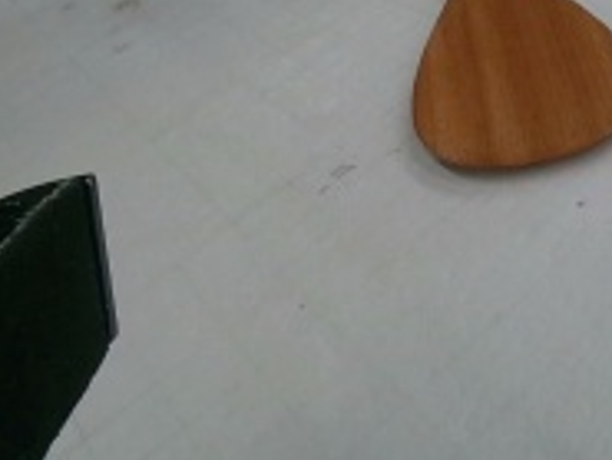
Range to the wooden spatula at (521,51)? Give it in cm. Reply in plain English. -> The distance between the lens and the wooden spatula at (521,51) is 24.5 cm.
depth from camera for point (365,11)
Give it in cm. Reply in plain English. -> Point (365,11) sits 32.3 cm from the camera.
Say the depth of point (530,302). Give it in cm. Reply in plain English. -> Seen from the camera, point (530,302) lies at a depth of 18.6 cm.
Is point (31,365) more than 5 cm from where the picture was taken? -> Yes
